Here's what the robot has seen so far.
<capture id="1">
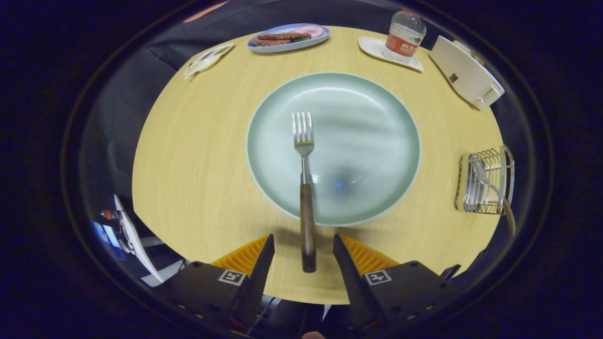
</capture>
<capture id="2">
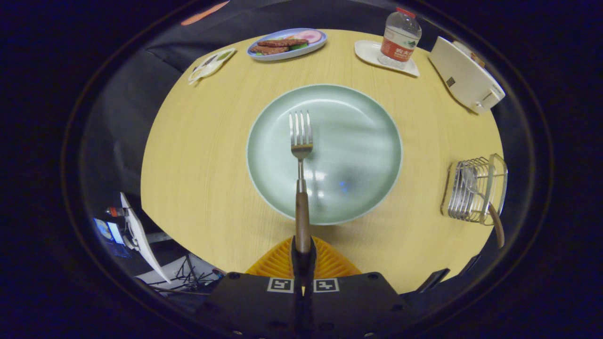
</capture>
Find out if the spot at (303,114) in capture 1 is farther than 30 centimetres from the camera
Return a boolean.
false
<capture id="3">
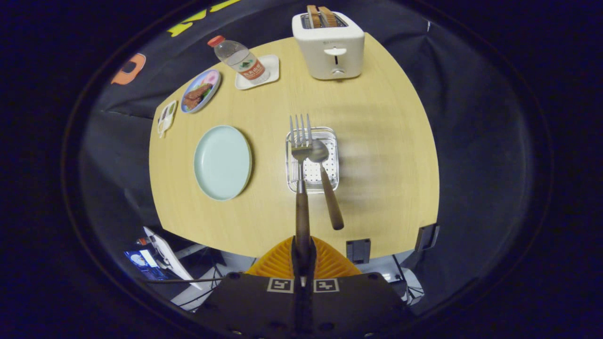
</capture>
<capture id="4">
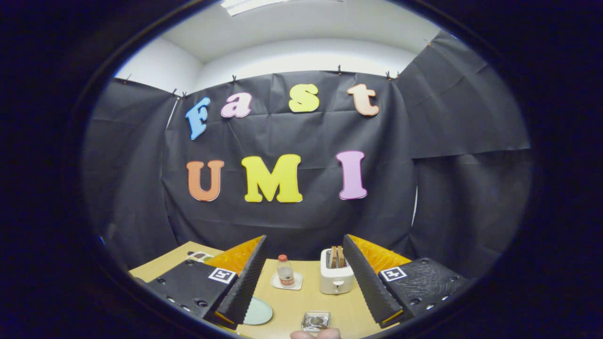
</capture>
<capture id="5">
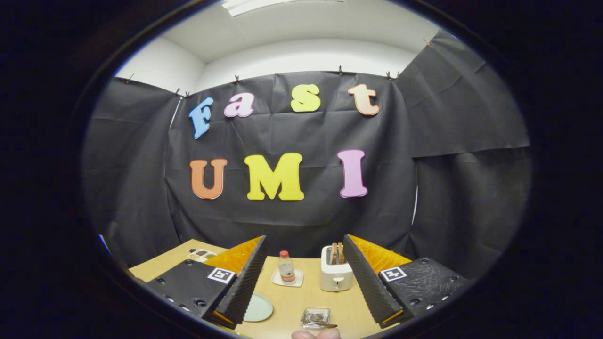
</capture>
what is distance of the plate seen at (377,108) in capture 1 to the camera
roughly 16.6 centimetres
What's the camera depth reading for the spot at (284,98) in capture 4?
roughly 80.6 centimetres
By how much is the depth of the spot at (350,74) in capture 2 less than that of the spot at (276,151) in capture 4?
57.1 centimetres
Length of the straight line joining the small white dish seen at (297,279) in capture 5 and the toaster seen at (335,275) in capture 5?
roughly 22.0 centimetres
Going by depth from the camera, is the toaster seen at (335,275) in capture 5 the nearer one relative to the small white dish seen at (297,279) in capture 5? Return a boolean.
true
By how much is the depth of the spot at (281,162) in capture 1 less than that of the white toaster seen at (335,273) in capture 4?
19.3 centimetres
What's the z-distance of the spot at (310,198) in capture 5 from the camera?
roughly 78.2 centimetres
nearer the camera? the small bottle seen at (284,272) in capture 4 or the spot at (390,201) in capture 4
the small bottle seen at (284,272) in capture 4
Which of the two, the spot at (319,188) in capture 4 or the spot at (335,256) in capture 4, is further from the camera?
the spot at (319,188) in capture 4
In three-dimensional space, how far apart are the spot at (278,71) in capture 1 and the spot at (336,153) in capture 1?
roughly 20.5 centimetres
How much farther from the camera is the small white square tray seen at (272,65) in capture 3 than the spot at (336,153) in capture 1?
14.6 centimetres
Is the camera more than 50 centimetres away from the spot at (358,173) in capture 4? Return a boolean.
true
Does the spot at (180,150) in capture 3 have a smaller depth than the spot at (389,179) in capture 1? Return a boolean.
false
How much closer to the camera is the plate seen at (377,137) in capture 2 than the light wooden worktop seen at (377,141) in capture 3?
9.4 centimetres
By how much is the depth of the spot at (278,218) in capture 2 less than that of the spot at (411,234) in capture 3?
5.5 centimetres
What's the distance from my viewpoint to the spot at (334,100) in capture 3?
roughly 29.3 centimetres
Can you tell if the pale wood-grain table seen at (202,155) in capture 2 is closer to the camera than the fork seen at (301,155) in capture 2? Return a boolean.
false
